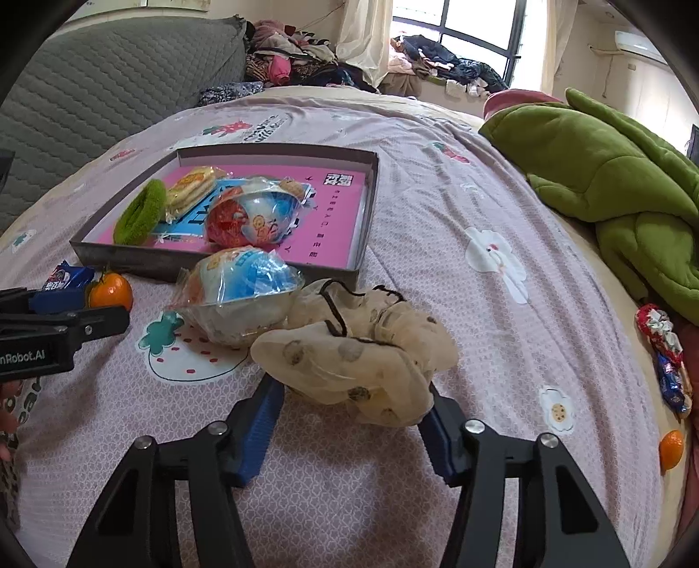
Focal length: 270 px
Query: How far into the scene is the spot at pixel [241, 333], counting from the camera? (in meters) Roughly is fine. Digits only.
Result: 0.11
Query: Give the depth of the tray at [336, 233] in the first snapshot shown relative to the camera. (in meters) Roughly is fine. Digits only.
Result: 0.22
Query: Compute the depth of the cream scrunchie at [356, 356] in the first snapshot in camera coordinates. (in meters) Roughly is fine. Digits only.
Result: 0.09
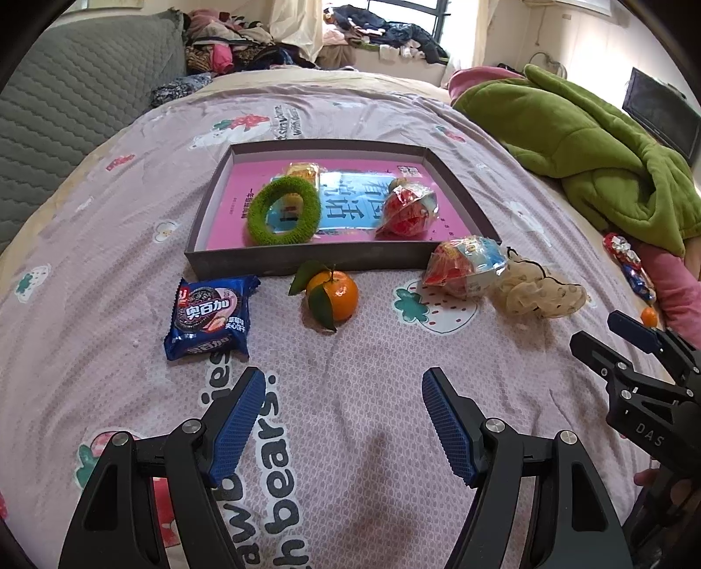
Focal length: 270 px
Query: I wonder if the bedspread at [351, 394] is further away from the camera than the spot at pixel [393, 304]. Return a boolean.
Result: false
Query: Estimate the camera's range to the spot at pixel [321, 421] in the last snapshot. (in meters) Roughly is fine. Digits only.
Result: 0.15
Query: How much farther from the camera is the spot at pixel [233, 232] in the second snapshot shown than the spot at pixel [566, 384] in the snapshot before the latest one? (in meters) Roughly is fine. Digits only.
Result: 0.12
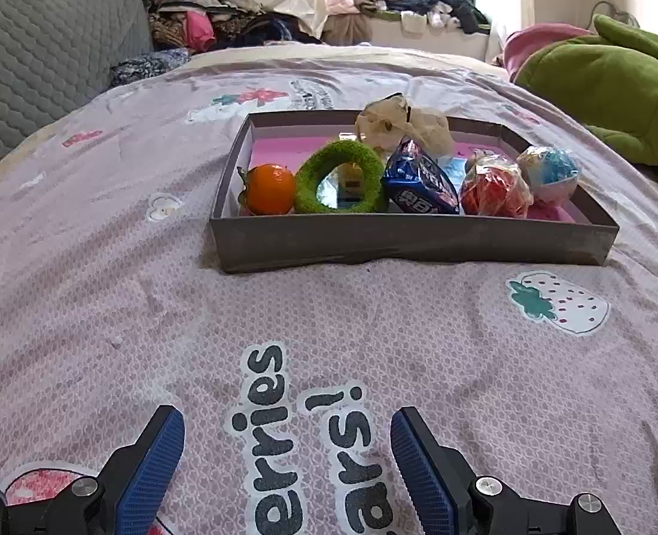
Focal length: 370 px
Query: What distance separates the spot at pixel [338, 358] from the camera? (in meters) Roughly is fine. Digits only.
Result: 0.16
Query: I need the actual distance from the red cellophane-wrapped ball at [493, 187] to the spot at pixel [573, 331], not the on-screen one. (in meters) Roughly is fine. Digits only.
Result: 0.10
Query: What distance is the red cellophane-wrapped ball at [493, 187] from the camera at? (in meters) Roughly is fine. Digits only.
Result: 0.22
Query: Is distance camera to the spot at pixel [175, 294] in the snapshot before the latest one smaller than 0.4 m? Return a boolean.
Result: true
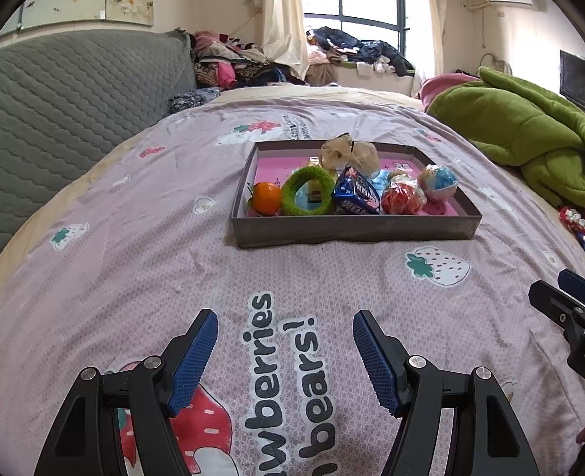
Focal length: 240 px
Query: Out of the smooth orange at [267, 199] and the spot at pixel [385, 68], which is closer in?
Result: smooth orange at [267, 199]
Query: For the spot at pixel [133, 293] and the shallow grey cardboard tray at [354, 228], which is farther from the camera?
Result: shallow grey cardboard tray at [354, 228]
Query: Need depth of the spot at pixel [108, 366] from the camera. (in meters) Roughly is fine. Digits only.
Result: 0.13
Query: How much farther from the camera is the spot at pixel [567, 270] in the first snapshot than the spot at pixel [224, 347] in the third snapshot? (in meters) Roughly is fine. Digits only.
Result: 0.05
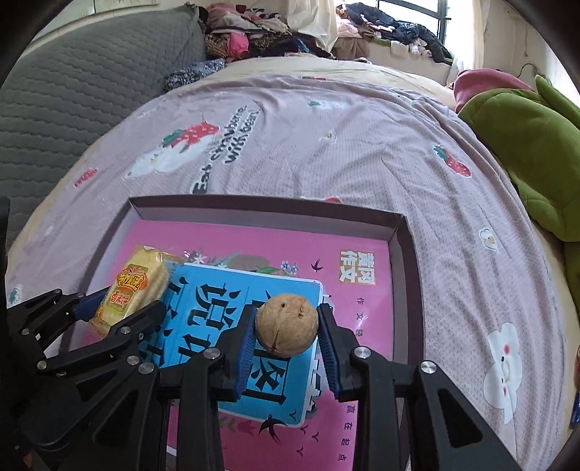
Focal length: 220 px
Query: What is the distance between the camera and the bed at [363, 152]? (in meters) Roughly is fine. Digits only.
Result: 0.27
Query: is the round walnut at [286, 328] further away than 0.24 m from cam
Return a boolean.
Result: false
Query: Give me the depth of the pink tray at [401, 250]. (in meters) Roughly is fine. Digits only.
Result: 0.17
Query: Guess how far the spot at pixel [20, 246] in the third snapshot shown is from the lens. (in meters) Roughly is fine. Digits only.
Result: 0.22
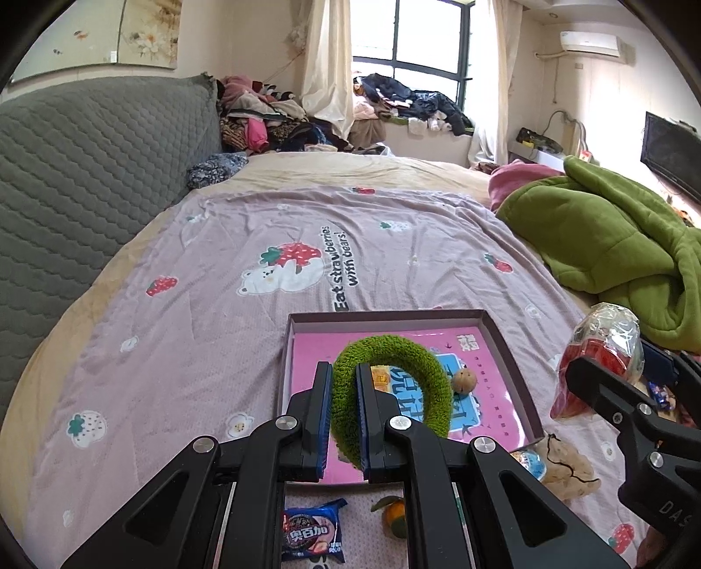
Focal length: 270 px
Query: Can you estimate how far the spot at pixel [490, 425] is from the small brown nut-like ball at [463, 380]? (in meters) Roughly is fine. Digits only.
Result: 0.07
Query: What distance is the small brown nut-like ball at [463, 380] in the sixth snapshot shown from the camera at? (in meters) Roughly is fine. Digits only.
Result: 0.30
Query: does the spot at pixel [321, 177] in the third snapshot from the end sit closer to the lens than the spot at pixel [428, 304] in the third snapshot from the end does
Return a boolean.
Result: false
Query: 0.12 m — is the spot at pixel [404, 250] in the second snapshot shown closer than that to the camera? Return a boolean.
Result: false
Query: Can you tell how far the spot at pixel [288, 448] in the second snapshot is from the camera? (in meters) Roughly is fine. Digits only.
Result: 0.14
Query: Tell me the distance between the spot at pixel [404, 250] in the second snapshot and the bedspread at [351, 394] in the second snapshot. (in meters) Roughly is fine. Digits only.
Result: 0.13
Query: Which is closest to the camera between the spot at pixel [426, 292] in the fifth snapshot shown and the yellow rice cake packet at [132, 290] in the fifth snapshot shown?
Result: yellow rice cake packet at [132, 290] in the fifth snapshot shown
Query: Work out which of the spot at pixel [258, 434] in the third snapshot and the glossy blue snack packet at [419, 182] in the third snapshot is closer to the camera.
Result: spot at pixel [258, 434] in the third snapshot
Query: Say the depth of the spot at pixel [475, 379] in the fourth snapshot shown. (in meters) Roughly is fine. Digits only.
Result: 0.06
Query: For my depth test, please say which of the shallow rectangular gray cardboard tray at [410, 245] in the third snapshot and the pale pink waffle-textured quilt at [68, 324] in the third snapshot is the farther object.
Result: shallow rectangular gray cardboard tray
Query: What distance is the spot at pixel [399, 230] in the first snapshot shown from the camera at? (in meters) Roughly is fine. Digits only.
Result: 0.23
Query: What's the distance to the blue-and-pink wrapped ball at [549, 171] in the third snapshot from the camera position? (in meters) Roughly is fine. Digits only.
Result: 0.25
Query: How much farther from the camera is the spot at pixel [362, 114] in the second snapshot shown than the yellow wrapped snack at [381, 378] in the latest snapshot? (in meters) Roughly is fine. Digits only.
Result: 0.20
